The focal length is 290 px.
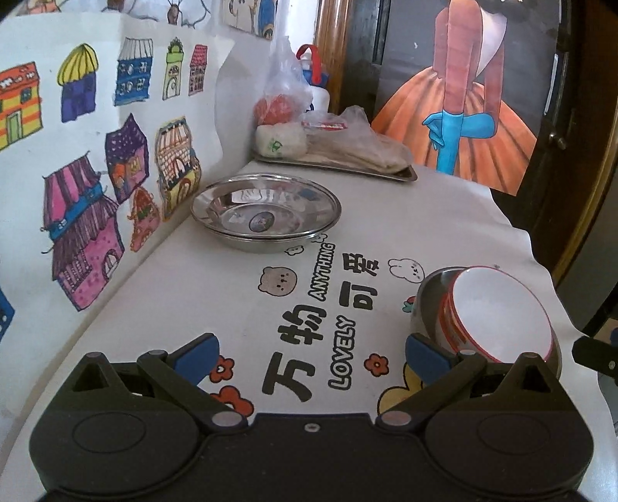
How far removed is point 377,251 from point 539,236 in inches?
39.23

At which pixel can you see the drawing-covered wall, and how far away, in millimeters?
(77, 155), 140 millimeters

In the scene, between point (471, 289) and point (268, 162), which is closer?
point (471, 289)

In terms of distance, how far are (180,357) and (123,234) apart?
17.6cm

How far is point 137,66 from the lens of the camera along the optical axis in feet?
0.542

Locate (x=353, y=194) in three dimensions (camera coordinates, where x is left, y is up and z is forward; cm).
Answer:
(-6.4, 10.8, 42.6)

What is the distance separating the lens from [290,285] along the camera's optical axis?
25.4 cm

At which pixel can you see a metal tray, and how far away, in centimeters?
(402, 174), 51.2 centimeters

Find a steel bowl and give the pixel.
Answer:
(427,299)

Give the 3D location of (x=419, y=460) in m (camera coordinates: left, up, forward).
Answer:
(-0.021, -0.038, 0.044)

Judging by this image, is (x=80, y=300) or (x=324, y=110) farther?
(x=324, y=110)

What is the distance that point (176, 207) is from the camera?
0.950 ft

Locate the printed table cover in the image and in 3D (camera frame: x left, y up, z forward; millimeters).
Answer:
(240, 309), at (57, -34, 224)

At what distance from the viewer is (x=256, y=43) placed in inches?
15.22

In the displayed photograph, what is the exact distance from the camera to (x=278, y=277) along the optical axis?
0.260 m

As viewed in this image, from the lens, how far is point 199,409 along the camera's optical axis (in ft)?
0.199

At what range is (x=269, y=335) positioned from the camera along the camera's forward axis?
0.682 feet

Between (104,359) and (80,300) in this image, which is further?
(80,300)

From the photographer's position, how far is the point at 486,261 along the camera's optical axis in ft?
1.073

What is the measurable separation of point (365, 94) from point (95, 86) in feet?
2.674

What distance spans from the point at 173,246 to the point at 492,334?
29.0 cm
